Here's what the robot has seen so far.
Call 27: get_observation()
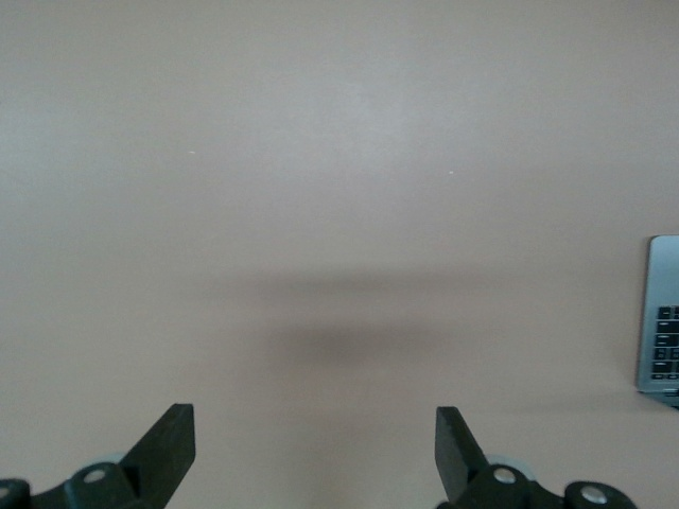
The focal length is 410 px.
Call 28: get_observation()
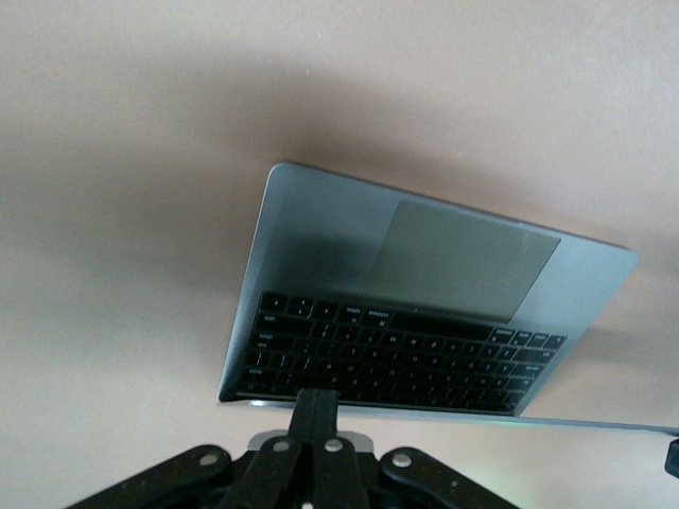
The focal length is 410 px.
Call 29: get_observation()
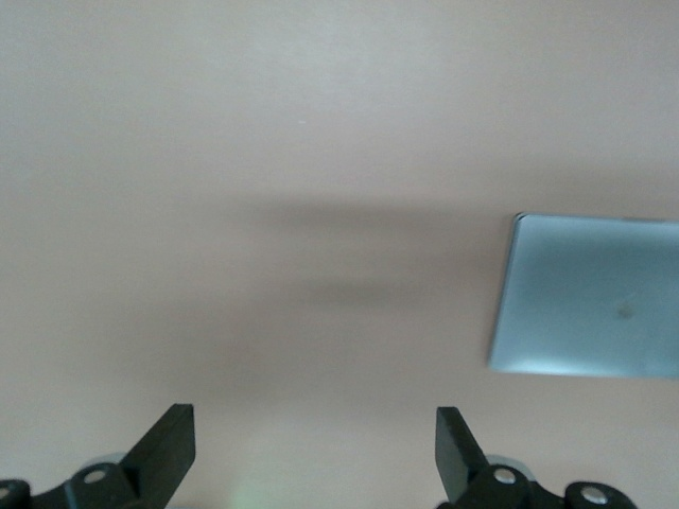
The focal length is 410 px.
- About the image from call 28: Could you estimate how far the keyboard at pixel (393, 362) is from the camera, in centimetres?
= 34.2
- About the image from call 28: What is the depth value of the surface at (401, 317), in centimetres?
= 31.8
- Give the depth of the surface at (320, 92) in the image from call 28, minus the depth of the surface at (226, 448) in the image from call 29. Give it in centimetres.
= -34.6
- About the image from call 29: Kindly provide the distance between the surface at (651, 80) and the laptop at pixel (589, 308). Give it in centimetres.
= 26.3
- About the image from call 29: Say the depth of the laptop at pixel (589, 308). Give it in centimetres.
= 50.7
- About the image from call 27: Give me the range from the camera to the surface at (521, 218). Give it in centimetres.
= 51.7
